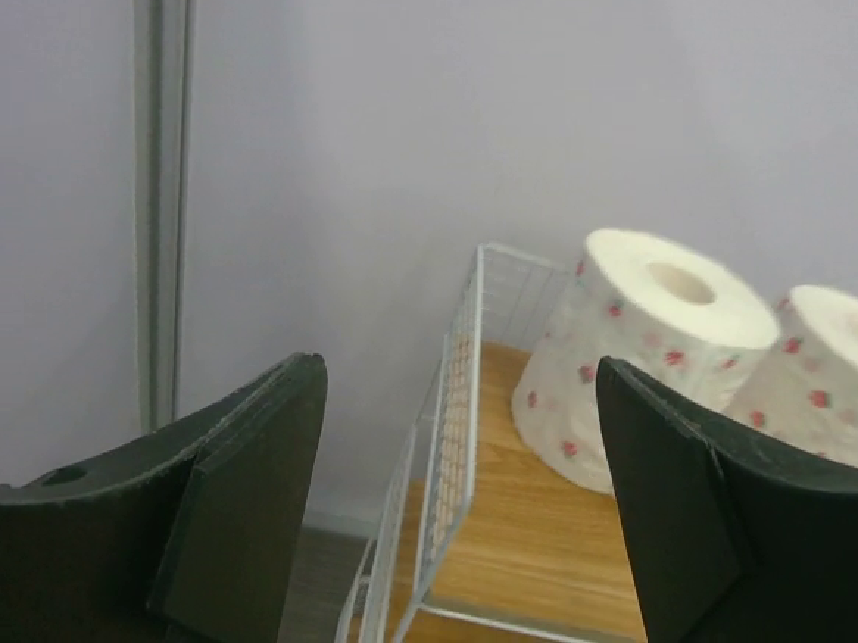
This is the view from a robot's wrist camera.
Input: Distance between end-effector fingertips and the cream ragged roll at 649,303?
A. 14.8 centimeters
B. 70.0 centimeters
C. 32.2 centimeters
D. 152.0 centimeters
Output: A
